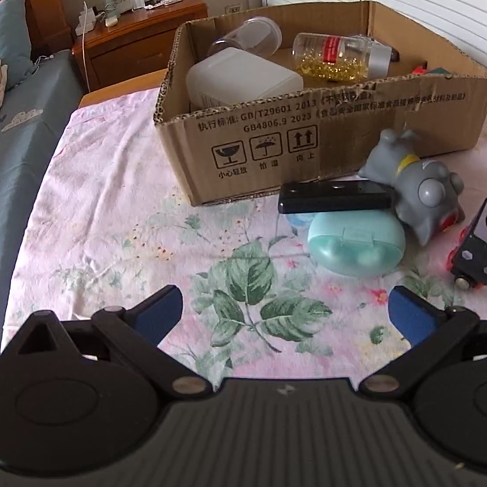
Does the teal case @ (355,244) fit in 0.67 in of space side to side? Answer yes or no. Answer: No
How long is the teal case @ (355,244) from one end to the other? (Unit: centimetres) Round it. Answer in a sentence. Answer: Based on the photo, the length of the teal case @ (355,244) is estimated at 6 cm.
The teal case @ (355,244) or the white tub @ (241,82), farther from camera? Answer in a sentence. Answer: In terms of distance to the camera, between the teal case @ (355,244) and the white tub @ (241,82) the larger belongs to the white tub.
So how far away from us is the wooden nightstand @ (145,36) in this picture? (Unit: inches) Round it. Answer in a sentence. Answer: The distance between the lens and the wooden nightstand @ (145,36) is 35 in.
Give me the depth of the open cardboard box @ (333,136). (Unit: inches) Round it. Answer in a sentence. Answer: In this image, the depth of the open cardboard box @ (333,136) is roughly 8 in.
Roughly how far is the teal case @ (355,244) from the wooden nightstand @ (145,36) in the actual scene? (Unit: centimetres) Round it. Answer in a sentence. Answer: A straight line from the teal case @ (355,244) to the wooden nightstand @ (145,36) would be 104 cm long.
